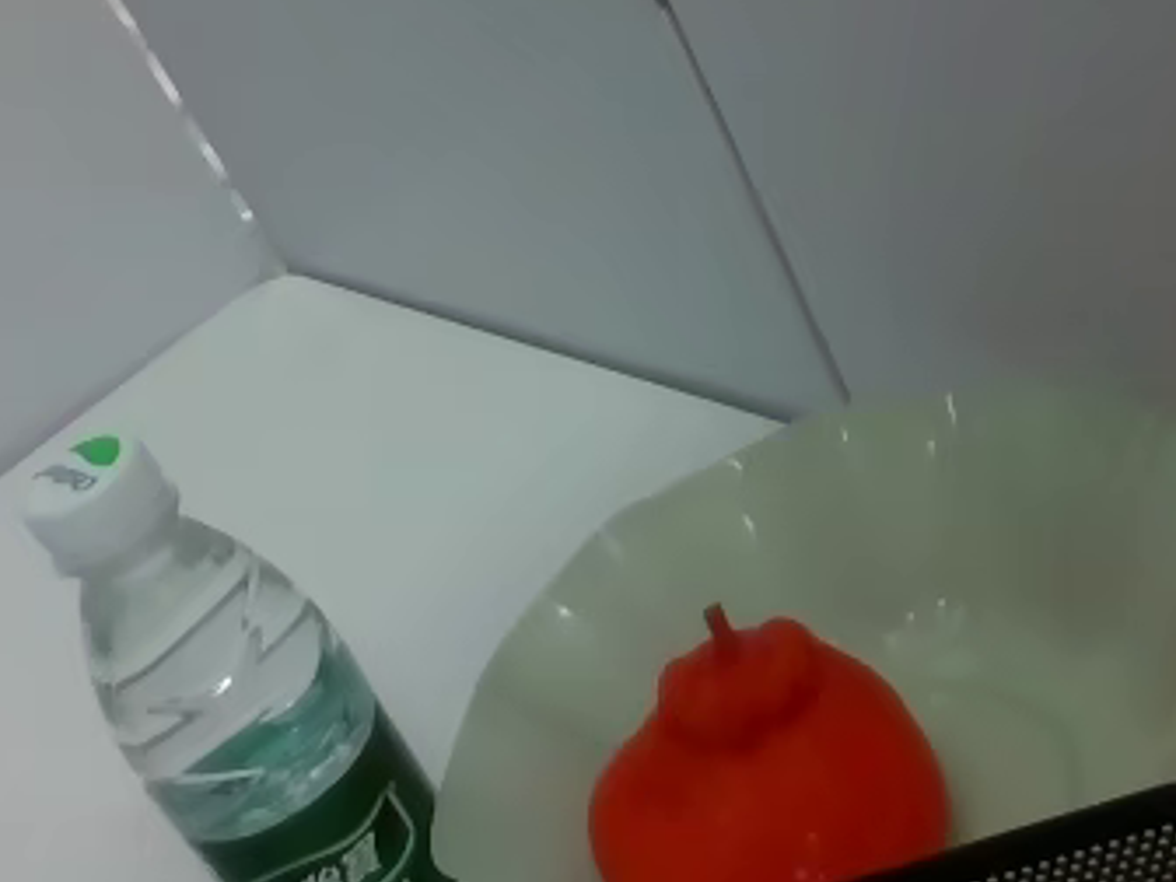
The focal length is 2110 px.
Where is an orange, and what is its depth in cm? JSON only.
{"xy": [764, 799], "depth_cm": 49.8}
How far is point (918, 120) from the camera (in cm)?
55.3
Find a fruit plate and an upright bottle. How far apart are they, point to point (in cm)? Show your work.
Fruit plate: at (1090, 537), depth ≈ 55.4 cm
Upright bottle: at (264, 778), depth ≈ 51.3 cm
Gap across the image ≈ 21.6 cm
Depth gap = 55.4 − 51.3 = 4.1 cm
Total distance = √(gap across the image² + depth gap²) = √(21.6² + 4.1²) = 22.0 cm
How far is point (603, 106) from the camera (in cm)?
67.2
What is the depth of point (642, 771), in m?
0.51
